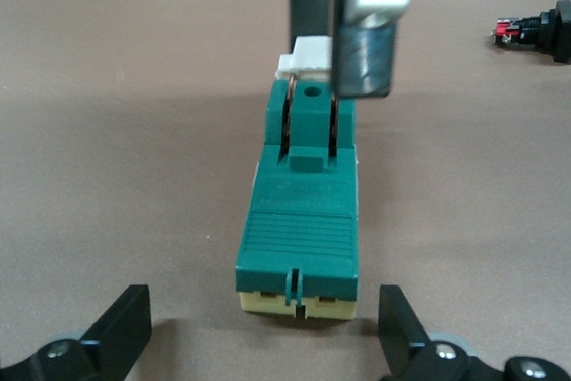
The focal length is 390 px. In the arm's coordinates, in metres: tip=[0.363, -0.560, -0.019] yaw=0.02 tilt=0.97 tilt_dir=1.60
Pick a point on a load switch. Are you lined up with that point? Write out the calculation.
Load switch: pixel (302, 207)
Spot straight below the gripper: (264, 308)
Offset right in the picture ≈ 0.017 m
Offset up in the picture ≈ 0.021 m
Picture right, in the arm's axes = (cos(yaw), sin(yaw)) = (cos(0.02), sin(0.02)) = (1.000, 0.020)
Picture up, in the arm's axes = (-sin(yaw), cos(yaw)) = (-0.020, 1.000)
Move = offset right × picture right + offset up × picture up = 0.017 × (1.000, 0.020) + 0.021 × (-0.020, 1.000) = (0.017, 0.021) m
Goal = tip + move = (0.363, -0.560) + (0.017, 0.021) = (0.380, -0.539) m
Distance to move = √(0.017² + 0.021²) = 0.027 m
Lined up (within 0.02 m)? 0.027 ≥ 0.02, so no
